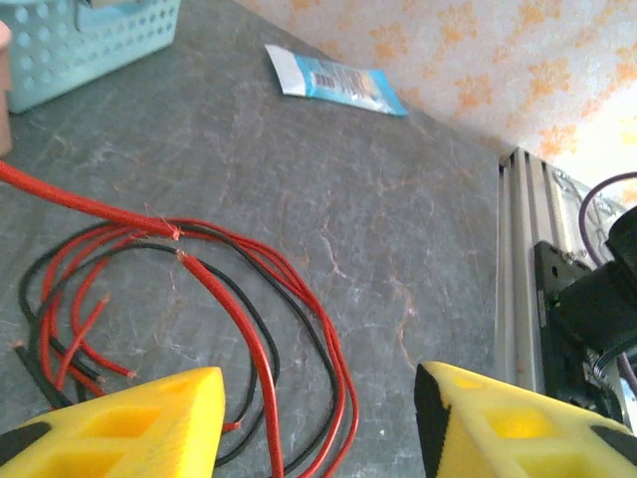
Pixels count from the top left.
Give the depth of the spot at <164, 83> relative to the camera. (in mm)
359 mm.
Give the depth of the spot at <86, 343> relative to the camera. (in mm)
199 mm.
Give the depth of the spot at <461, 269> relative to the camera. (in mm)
355 mm.
